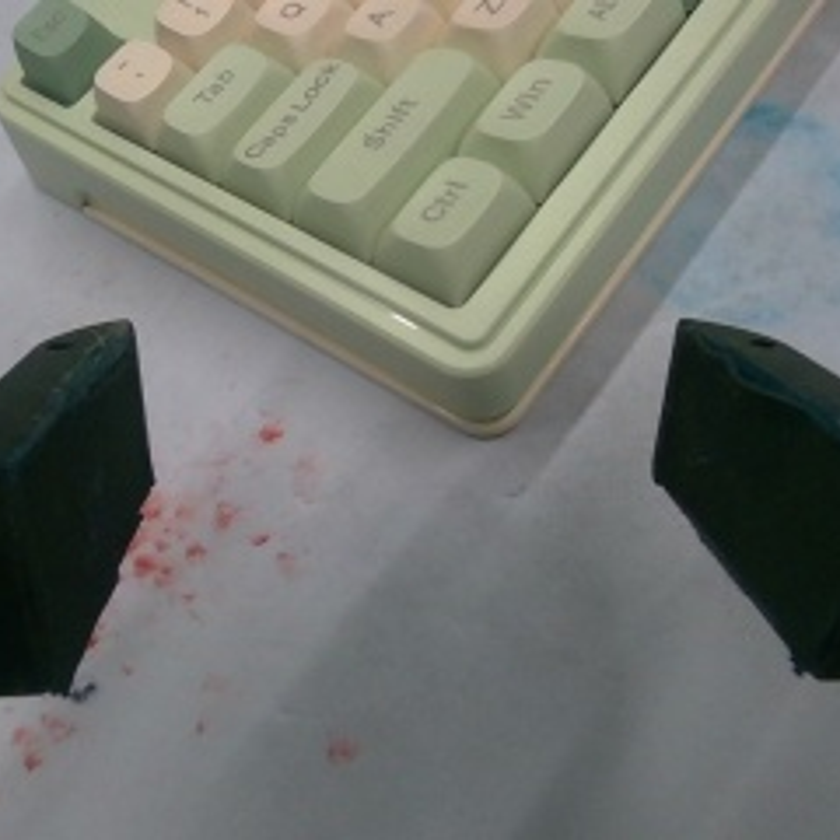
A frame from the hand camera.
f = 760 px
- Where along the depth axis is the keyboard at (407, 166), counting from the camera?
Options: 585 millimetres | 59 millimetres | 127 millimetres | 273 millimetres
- 127 millimetres
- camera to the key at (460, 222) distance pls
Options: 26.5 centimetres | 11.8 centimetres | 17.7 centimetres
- 11.8 centimetres
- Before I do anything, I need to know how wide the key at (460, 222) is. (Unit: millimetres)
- 22 millimetres
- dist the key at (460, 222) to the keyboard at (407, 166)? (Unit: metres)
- 0.017 metres
